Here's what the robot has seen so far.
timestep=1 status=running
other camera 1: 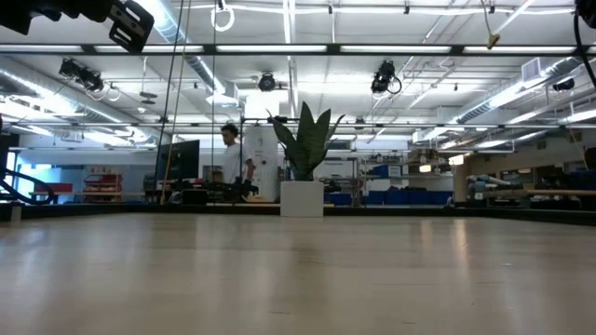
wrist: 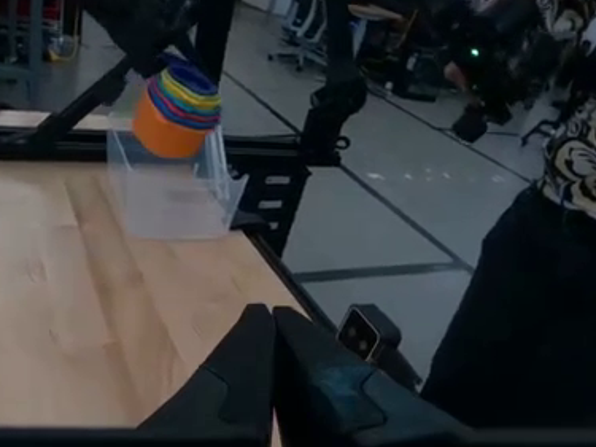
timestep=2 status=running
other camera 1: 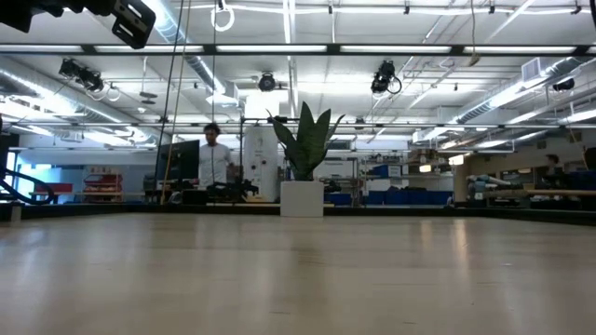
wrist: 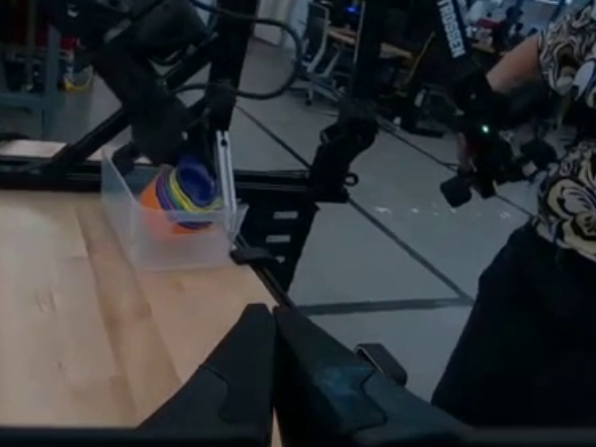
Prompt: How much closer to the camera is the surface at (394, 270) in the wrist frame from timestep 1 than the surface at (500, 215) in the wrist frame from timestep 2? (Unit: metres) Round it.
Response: 1.6

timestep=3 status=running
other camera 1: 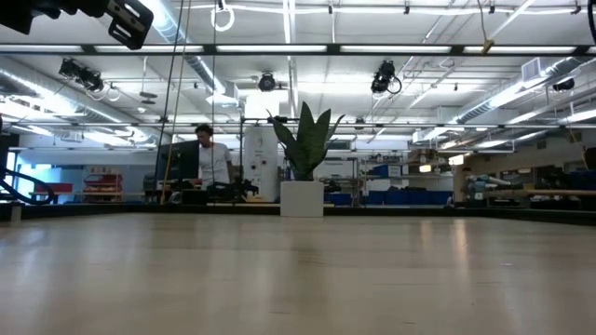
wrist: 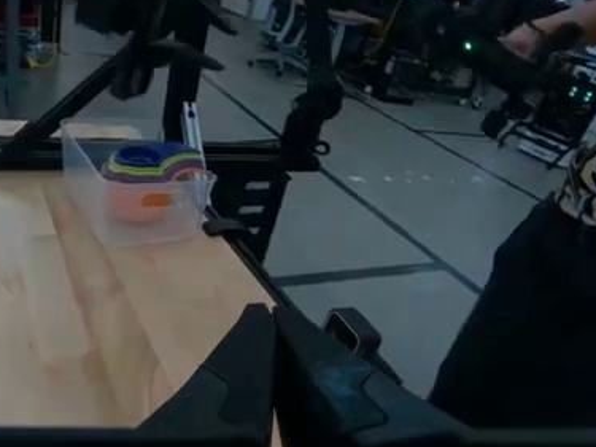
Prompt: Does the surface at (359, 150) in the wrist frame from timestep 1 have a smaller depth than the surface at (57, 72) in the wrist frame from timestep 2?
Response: nope

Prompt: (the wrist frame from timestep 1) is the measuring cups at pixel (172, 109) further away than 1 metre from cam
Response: nope

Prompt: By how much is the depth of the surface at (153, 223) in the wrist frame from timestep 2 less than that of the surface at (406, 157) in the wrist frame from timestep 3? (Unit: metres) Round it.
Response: 3.7

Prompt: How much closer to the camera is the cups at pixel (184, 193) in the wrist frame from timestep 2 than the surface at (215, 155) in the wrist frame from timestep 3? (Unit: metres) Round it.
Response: 0.2

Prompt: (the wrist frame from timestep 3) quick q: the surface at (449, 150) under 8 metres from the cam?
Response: yep

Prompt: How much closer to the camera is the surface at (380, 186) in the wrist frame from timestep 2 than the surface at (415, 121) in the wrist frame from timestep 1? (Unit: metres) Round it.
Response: 1.1

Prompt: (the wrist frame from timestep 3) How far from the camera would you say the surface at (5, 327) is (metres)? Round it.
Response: 0.4

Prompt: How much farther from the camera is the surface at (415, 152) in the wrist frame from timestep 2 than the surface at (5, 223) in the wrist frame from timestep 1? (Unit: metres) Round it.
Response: 4.6

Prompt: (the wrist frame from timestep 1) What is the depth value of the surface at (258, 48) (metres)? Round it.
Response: 5.6

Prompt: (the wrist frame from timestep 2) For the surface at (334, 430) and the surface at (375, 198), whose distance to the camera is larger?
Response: surface at (375, 198)

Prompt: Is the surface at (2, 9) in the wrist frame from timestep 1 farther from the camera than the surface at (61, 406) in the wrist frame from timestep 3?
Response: yep

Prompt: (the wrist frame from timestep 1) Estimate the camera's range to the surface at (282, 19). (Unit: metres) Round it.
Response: 5.6

